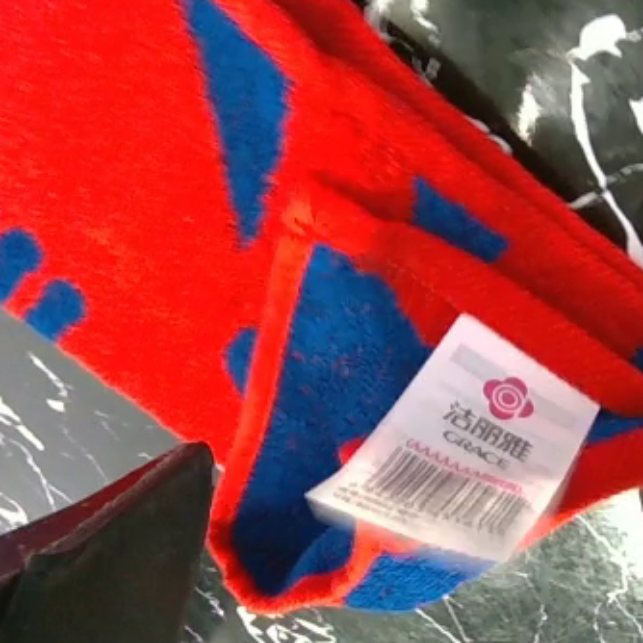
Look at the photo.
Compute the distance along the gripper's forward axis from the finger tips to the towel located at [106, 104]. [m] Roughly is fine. 0.05 metres
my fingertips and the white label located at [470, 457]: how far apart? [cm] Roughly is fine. 1 centimetre
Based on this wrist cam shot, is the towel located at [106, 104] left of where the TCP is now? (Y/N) Y
